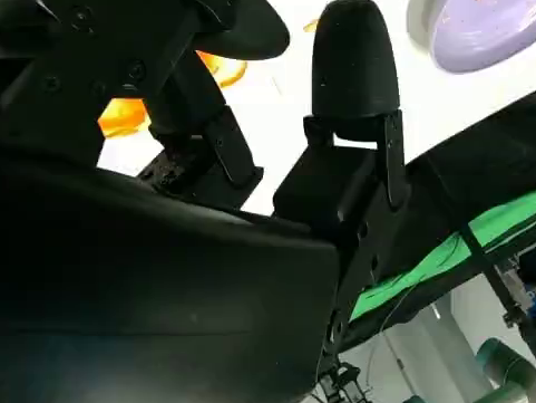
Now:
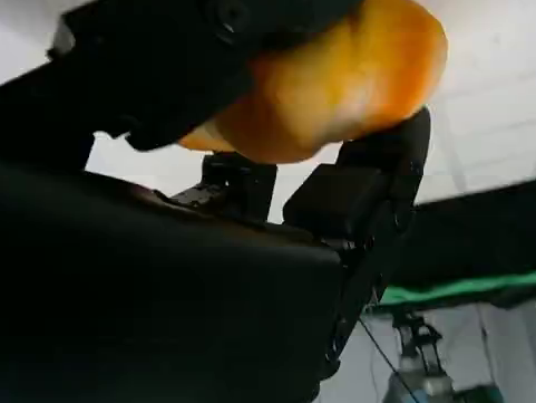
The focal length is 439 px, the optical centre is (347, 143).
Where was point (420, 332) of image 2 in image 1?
[340, 372]
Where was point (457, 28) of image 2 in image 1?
[289, 59]
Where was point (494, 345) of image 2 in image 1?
[410, 368]
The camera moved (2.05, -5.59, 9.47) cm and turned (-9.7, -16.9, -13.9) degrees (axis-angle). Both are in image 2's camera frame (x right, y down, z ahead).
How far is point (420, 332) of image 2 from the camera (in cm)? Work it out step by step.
Match in image 1: (340, 372)
Lens distortion: small
Without the rotation = (340, 372) rotated by (9.7, 16.9, 13.9) degrees = (423, 296)
Parallax in y = 296 − 332 = -36 px
Pixels from centre = 296 − 143 = 153 px
Depth = (focal length × move down − pixels from centre × move ahead) ÷ parallax = (439 × (-5.59) − 153 × 9.47) ÷ (-36) = (-2454.01 − 1448.91) ÷ (-36) = -3902.92 ÷ (-36) = 108.4 cm
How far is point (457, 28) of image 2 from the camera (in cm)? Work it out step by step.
Match in image 1: (289, 59)
Lens distortion: small
Without the rotation = (289, 59) rotated by (9.7, 16.9, 13.9) degrees = (452, -19)
Parallax in y = -19 − 28 = -47 px
Pixels from centre = -19 − 143 = -162 px
Depth = (focal length × move down − pixels from centre × move ahead) ÷ parallax = (439 × (-5.59) − (-162) × 9.47) ÷ (-47) = (-2454.01 − (-1534.14)) ÷ (-47) = -919.87 ÷ (-47) = 19.6 cm
